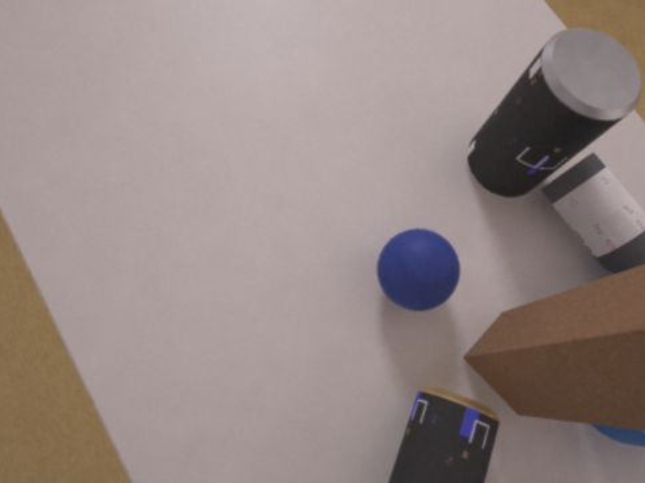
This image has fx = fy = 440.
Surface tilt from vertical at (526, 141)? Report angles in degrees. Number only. 0
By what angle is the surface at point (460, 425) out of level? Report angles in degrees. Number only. 11
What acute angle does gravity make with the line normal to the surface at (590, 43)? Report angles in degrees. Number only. 0
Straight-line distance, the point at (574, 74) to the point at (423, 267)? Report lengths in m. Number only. 0.144
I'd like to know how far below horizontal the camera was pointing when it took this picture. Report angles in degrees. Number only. 71
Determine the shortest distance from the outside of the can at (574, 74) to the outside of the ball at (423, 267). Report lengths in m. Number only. 0.074
